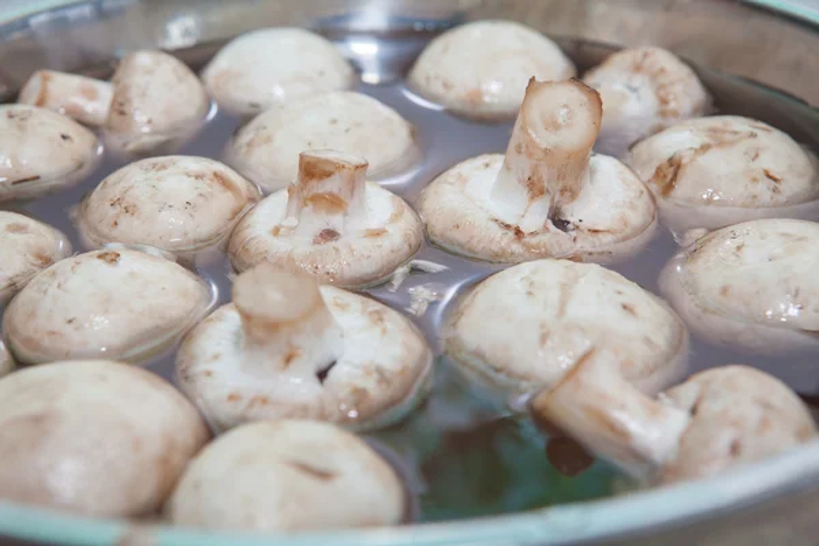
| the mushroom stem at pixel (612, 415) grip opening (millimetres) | 16 |
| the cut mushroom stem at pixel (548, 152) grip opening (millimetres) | 20 |
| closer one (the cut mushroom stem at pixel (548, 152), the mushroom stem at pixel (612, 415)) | mushroom stem |
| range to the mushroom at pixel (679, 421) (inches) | 10.5 |
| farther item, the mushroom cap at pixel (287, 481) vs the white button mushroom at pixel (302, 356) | white button mushroom |
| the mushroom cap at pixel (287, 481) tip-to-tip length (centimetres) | 4.0 |
